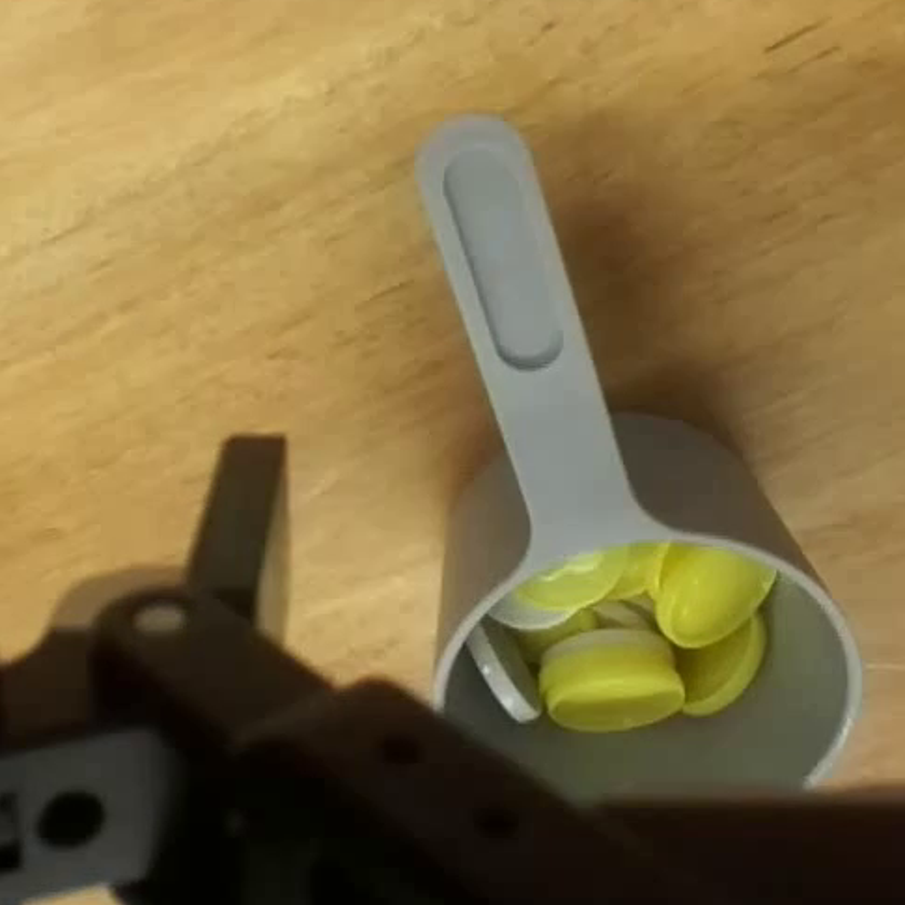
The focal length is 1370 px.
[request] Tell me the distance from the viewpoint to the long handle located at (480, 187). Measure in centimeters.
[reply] 22 cm.
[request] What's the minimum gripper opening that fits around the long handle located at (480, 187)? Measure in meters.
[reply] 0.02 m.
